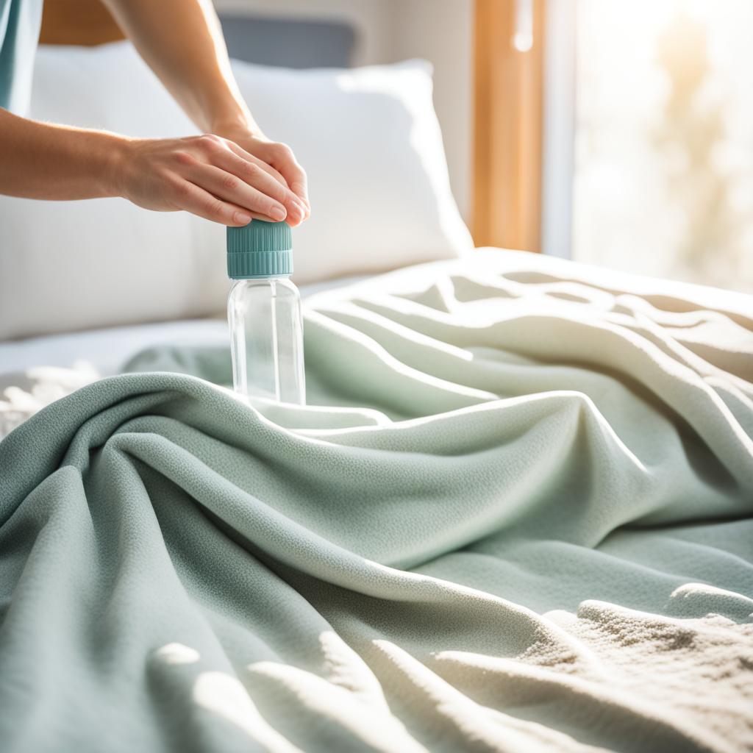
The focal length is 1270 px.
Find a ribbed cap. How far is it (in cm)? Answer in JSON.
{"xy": [259, 250], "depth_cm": 101.6}
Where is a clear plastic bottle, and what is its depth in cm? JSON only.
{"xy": [265, 313], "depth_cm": 122.7}
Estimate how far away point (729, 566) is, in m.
0.952
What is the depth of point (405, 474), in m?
0.951
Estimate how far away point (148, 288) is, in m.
1.567
